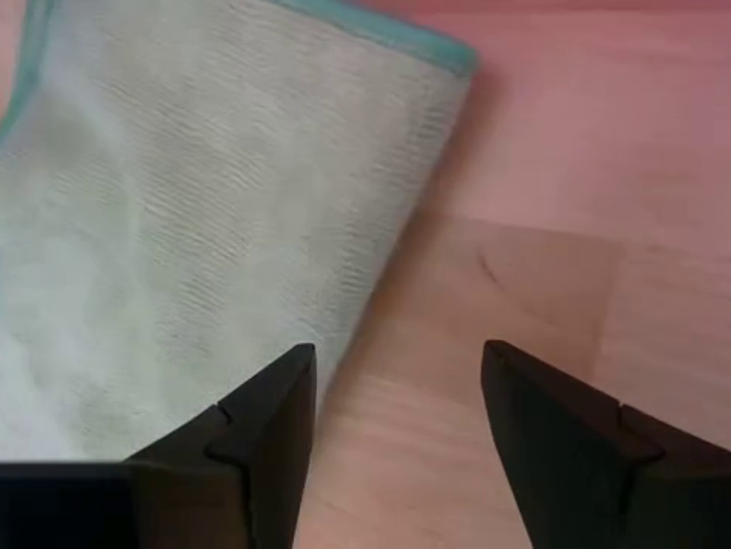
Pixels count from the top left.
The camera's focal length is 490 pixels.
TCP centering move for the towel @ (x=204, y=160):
5.7 centimeters to the left / 3.5 centimeters up
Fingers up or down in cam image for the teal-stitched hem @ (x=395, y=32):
up
